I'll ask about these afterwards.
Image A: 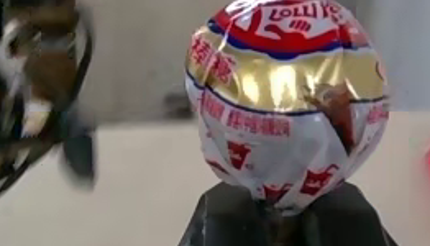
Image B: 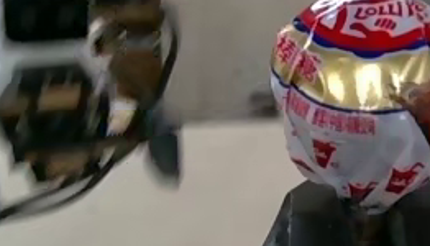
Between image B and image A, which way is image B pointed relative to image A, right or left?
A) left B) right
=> A
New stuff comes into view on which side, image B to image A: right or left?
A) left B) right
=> B
